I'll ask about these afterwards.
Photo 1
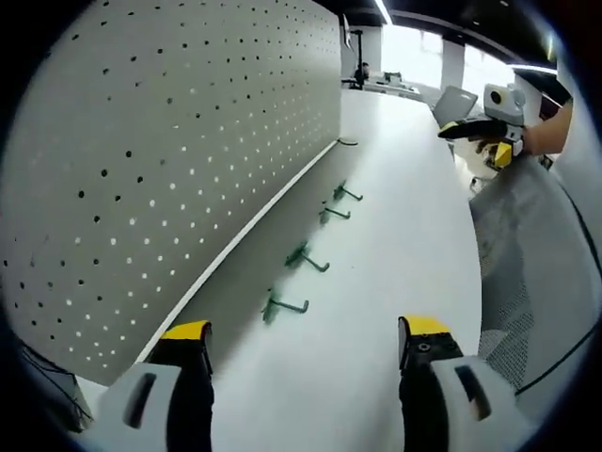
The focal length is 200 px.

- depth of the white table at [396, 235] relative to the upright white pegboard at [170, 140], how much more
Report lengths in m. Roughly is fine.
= 0.13
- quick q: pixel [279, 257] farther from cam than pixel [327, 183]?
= nope
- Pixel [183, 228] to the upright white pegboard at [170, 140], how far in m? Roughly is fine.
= 0.09
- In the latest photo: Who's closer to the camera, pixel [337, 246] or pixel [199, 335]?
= pixel [199, 335]
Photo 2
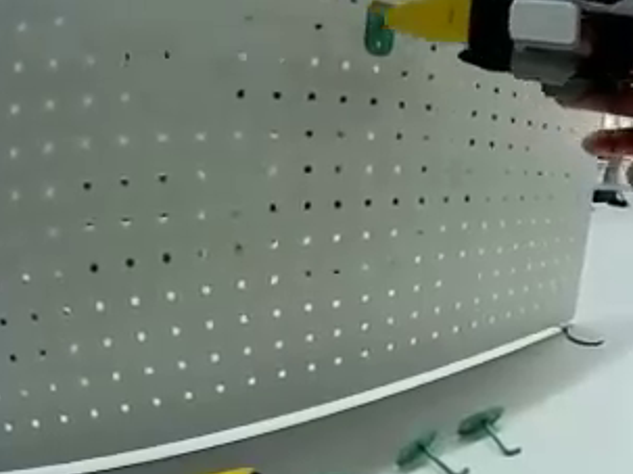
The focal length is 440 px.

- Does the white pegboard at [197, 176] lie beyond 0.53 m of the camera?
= nope
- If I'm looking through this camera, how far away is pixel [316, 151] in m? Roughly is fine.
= 0.32
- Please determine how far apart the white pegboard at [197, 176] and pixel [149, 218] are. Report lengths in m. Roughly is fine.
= 0.04
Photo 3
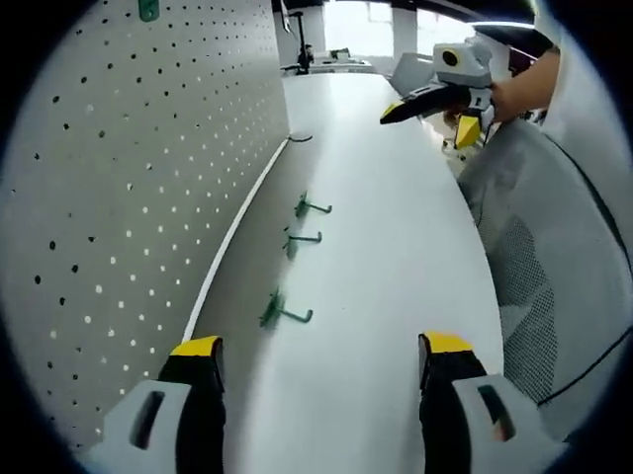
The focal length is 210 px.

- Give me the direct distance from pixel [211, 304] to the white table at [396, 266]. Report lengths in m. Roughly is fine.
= 0.22
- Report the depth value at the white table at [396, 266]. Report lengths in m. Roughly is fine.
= 0.22
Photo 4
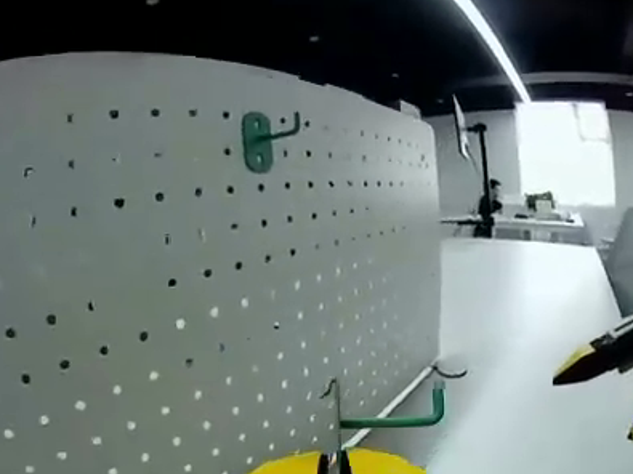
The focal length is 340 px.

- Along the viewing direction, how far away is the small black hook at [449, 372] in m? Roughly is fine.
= 0.47
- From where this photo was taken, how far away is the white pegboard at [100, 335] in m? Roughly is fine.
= 0.15
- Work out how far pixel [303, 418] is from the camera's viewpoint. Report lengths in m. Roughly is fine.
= 0.27
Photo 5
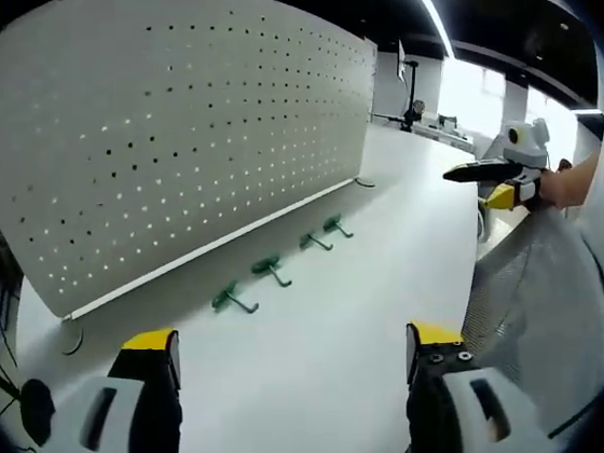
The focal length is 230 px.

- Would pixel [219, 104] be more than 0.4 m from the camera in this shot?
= nope
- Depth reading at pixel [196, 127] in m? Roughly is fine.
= 0.23
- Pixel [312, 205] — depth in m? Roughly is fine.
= 0.46
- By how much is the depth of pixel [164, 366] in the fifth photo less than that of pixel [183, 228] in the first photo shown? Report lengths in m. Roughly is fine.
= 0.12
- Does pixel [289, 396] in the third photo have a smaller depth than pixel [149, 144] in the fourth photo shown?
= yep
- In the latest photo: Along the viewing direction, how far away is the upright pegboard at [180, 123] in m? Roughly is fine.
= 0.21
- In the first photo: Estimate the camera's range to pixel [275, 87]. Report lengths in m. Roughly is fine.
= 0.23
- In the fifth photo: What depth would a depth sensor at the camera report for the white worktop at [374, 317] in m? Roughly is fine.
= 0.24
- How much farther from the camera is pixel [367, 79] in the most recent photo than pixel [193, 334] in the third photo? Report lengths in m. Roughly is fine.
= 0.27
